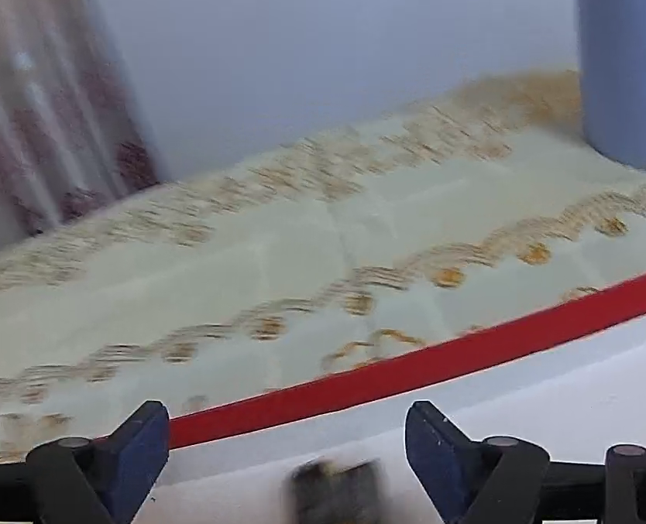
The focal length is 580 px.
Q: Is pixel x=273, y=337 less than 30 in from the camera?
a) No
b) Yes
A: b
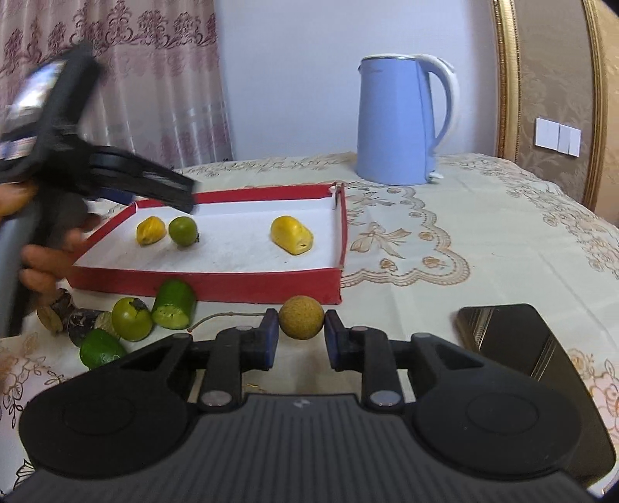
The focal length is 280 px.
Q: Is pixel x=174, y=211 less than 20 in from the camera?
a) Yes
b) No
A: a
